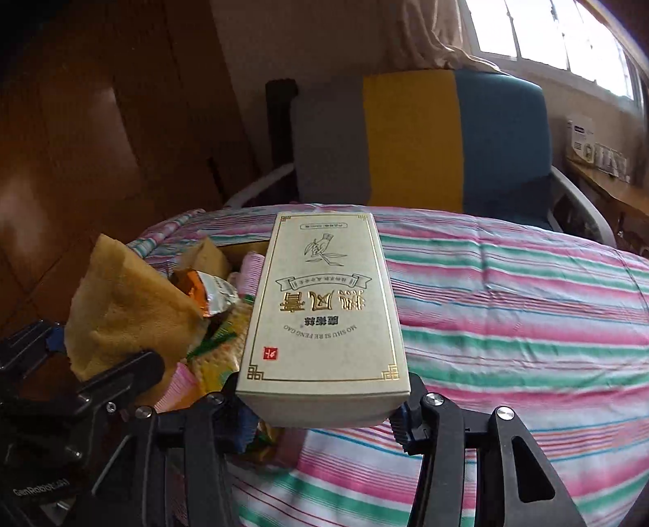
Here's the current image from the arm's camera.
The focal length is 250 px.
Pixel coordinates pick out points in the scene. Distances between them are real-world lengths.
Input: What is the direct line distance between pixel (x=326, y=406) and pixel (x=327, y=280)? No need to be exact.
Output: It's about 2in.
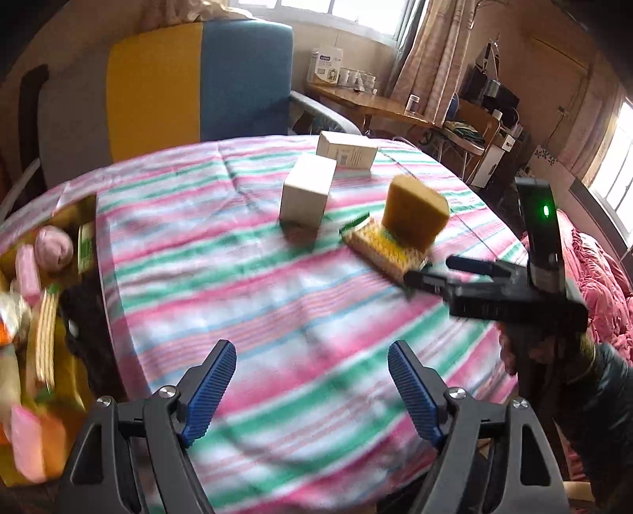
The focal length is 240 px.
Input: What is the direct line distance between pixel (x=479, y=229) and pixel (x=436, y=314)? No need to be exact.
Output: It's about 11in.
